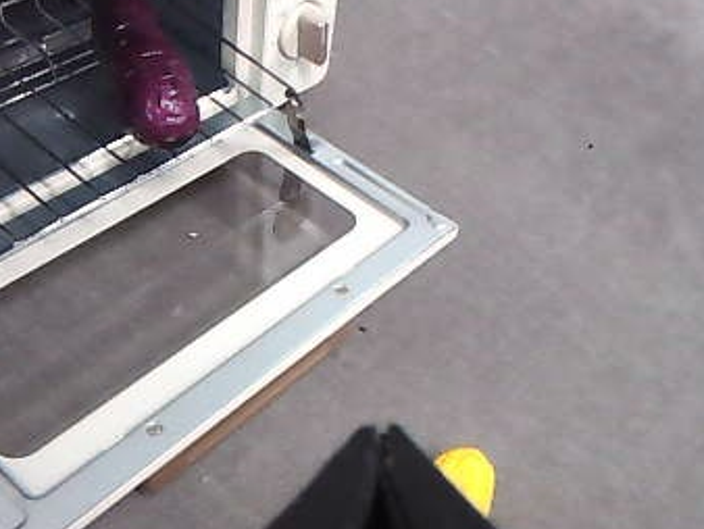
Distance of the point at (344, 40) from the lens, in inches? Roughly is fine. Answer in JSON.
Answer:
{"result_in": 28}
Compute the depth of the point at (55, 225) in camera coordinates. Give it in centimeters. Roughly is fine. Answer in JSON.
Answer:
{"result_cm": 49}
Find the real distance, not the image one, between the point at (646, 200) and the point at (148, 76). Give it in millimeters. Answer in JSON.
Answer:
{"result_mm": 335}
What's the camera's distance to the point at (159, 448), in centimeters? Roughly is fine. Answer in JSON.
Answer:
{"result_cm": 40}
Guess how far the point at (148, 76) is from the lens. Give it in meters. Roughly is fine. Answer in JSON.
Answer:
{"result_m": 0.52}
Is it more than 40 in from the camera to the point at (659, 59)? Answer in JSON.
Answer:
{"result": false}
